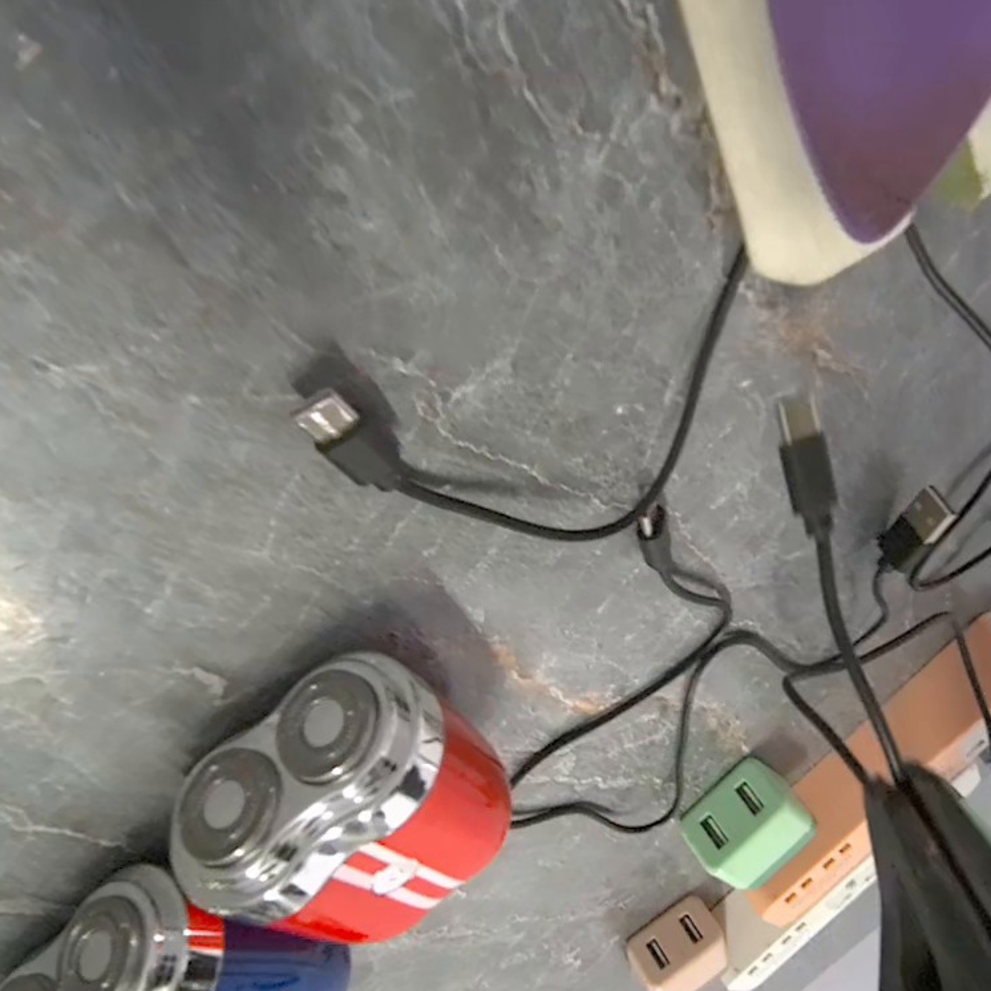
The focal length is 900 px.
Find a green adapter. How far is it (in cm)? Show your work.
Position in the image: (747, 824)
Endpoints: (702, 867), (788, 788)
Size in pixels = sqrt((788 - 702)^2 + (867 - 788)^2) = 117 px
Actual size ≈ 4.3 cm
Depth = focal length * actual size / size in pixels = 900 * 4.3 / 117 = 33.1 cm
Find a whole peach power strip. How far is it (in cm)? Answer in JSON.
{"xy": [792, 906], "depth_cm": 40.2}
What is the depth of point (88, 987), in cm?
17.1
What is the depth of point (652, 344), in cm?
18.1
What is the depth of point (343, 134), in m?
0.12
